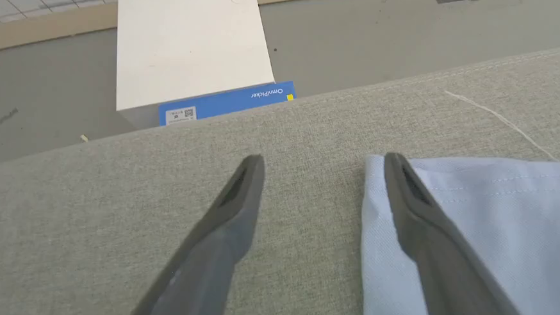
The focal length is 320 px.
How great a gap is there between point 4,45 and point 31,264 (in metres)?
0.719

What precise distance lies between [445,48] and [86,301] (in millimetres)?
709

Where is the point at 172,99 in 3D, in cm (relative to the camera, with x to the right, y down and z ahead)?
(-15.1, -8.2, 45.1)

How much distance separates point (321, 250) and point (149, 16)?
49.6cm

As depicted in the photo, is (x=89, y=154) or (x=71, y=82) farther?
(x=71, y=82)

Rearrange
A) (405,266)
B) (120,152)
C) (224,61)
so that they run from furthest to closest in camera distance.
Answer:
1. (224,61)
2. (120,152)
3. (405,266)

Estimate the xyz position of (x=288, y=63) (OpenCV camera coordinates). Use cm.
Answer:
(1.8, -19.7, 64.3)

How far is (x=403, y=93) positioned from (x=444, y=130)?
1.41 inches

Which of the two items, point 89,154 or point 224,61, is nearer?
point 89,154

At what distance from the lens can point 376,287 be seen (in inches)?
5.87

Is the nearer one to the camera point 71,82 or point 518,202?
point 518,202

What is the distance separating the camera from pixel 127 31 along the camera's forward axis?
49.9cm

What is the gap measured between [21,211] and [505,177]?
0.900ft

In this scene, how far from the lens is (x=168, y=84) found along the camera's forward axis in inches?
18.14

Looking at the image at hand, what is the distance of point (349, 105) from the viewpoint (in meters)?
0.197

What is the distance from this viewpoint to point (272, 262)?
15.9 cm

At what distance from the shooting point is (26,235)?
0.594ft

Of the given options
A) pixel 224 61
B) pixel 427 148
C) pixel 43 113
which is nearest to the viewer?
pixel 427 148

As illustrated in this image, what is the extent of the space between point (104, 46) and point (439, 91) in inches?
27.47

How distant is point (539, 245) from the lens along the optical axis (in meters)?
0.148

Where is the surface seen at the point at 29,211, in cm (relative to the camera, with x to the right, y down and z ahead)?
(-14.1, 3.0, 18.8)

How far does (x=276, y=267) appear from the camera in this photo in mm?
157

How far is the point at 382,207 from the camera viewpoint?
0.528 feet
